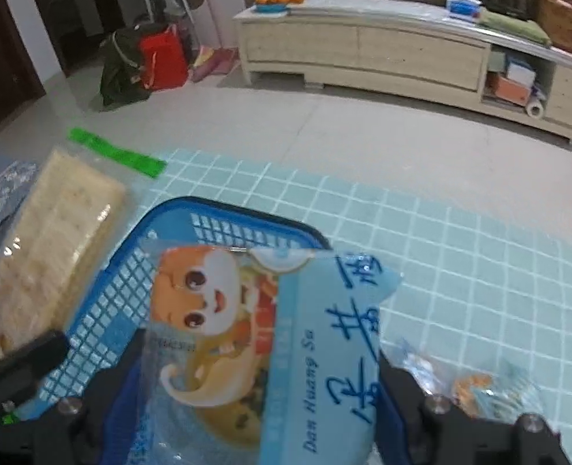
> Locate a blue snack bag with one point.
x=280, y=371
